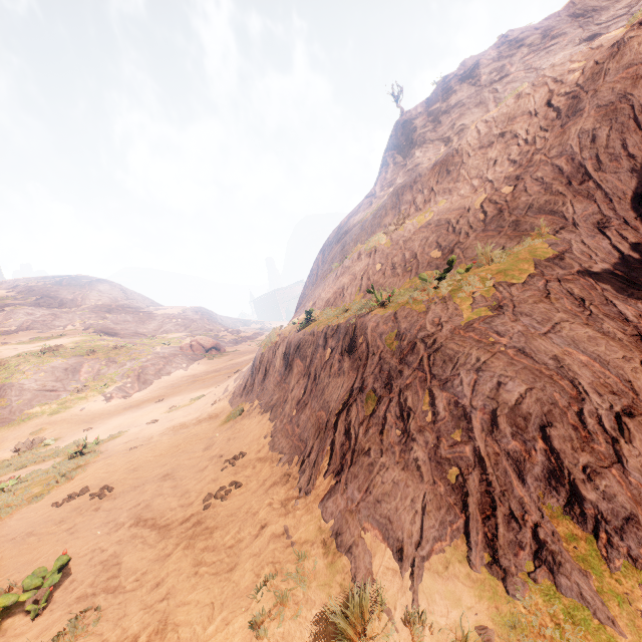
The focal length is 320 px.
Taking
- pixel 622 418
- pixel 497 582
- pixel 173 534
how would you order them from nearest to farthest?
pixel 497 582 → pixel 622 418 → pixel 173 534

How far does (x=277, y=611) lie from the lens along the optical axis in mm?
3318

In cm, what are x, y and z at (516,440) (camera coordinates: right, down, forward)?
(202, 124, 332)

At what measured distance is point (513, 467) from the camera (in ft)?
10.5

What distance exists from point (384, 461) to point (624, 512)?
7.27ft

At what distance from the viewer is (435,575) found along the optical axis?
115 inches

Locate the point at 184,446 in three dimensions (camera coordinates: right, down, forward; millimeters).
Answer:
(-4216, 3876, 9883)

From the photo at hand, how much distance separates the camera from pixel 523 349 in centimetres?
405

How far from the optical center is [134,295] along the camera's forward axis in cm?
6875

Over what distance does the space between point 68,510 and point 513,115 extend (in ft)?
56.1

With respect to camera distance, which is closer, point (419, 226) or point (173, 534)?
point (173, 534)

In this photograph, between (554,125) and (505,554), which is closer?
(505,554)

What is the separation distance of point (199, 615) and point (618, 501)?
4.40 metres

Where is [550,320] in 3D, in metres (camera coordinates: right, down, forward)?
(3.14, -0.01, 4.40)

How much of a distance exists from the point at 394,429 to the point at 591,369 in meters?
2.38

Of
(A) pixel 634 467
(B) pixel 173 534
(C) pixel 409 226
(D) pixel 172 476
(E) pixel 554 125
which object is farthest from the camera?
(C) pixel 409 226

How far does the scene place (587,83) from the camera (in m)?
8.36

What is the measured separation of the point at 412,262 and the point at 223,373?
63.8 ft

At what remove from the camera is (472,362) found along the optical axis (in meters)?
4.23

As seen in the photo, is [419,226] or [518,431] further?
[419,226]

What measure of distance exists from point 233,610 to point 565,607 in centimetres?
319

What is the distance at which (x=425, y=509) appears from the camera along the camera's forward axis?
10.9 feet

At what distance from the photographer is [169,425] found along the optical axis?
517 inches
